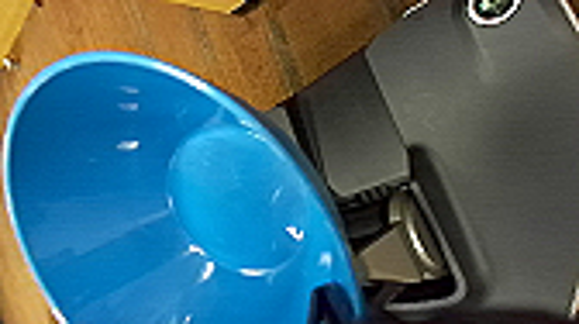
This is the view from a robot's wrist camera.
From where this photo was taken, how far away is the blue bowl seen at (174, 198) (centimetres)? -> About 19.1 centimetres
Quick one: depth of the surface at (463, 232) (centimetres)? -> About 41.8 centimetres
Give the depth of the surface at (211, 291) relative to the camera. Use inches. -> About 7.1 inches
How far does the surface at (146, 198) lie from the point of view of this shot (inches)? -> About 7.3 inches
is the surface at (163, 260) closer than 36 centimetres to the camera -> Yep
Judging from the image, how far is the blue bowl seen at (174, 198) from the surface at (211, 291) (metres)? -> About 0.060 metres
